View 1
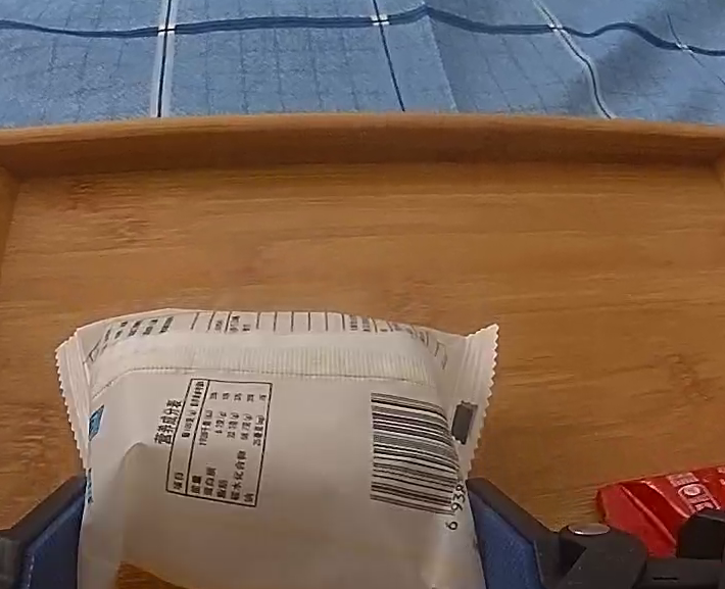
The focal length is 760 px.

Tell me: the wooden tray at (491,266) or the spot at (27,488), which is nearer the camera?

spot at (27,488)

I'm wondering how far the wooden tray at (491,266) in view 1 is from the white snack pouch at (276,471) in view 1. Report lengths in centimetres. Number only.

14.1

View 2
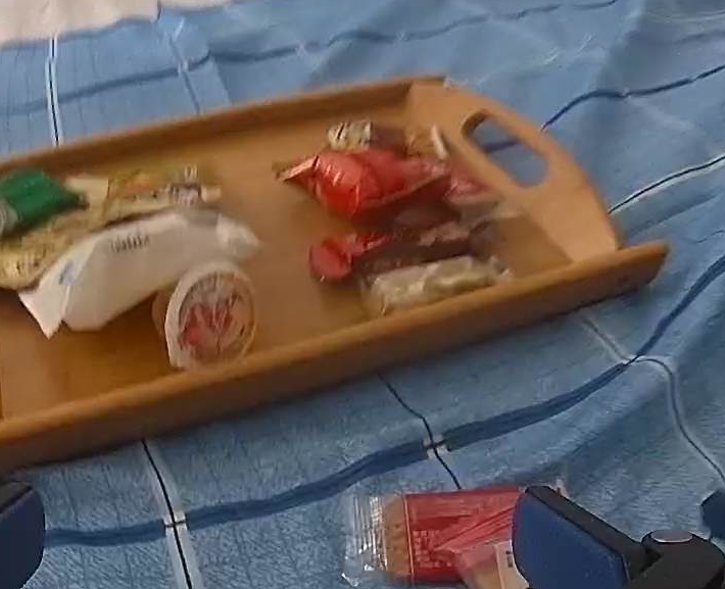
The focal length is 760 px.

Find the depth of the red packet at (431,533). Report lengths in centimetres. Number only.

26.1

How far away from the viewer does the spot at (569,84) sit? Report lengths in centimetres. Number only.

56.1

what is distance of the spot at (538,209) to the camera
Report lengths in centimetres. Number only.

42.2

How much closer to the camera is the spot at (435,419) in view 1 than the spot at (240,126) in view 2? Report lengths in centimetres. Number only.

35.9

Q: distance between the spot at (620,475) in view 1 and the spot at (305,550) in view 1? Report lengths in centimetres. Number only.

10.6

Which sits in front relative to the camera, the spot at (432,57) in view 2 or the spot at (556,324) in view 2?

spot at (556,324) in view 2

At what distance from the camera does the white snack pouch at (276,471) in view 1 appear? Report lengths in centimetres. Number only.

12.6

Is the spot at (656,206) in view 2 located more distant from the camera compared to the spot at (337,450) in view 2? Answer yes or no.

yes

